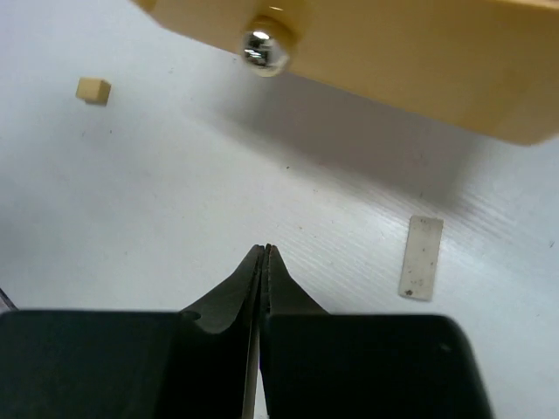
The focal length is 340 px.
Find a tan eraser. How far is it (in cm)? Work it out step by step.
Location: (93, 91)
Endpoints: (91, 102), (95, 78)
Span in pixels = √((95 − 91)² + (102 − 78)²) = 24 px
Real span ≈ 2.6 cm
Distance from the camera = focal length × real span / span in pixels = 340 × 2.6 / 24 = 36.8 cm
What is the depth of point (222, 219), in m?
0.292
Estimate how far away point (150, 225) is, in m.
0.319
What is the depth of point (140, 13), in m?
0.354
